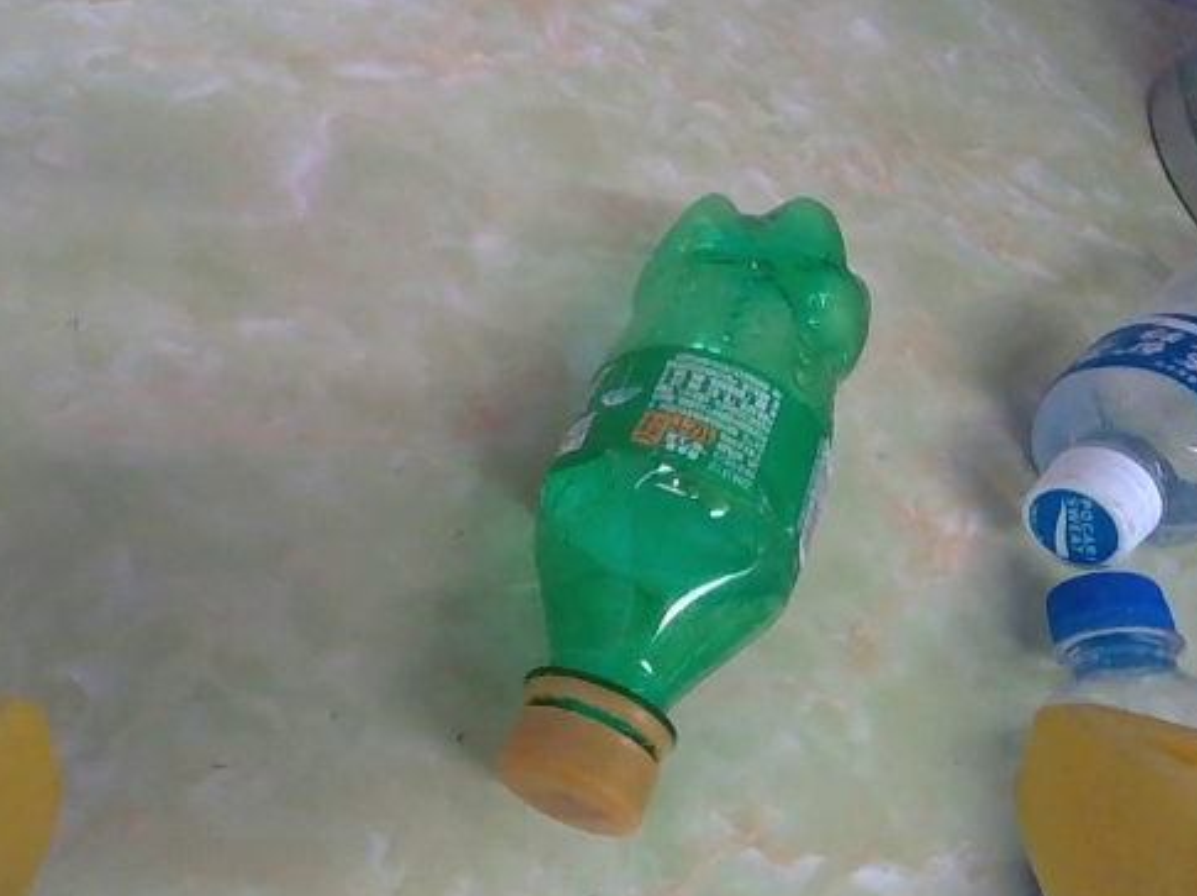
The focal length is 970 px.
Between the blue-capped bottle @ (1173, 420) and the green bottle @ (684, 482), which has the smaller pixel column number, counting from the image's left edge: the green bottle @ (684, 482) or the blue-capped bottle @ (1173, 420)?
The green bottle

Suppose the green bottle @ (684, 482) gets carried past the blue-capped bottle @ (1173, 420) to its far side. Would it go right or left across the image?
Right

